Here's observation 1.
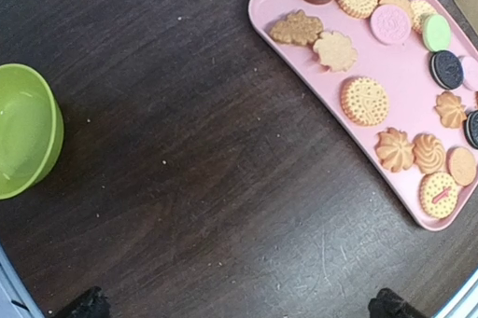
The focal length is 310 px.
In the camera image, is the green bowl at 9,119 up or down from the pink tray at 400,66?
Down
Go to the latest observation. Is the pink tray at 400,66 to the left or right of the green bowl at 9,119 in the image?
Right
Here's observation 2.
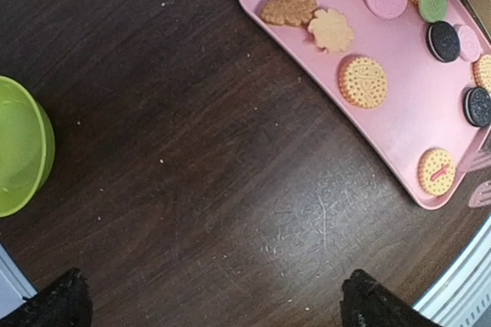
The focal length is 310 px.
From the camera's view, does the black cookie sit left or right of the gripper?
Right
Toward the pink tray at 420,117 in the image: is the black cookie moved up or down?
Down
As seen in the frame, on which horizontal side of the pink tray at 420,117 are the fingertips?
Left
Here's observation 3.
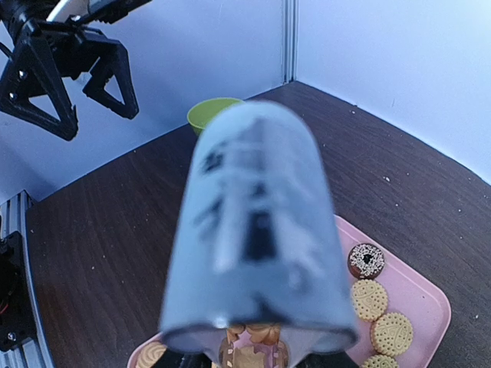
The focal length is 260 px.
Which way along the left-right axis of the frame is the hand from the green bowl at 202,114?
Right
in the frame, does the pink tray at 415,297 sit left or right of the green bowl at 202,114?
Right
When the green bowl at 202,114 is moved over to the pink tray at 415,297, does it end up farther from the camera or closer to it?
Closer
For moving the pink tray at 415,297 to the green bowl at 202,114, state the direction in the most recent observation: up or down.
Up
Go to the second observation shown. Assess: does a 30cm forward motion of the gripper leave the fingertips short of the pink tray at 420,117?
No
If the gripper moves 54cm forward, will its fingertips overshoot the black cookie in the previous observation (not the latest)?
Yes
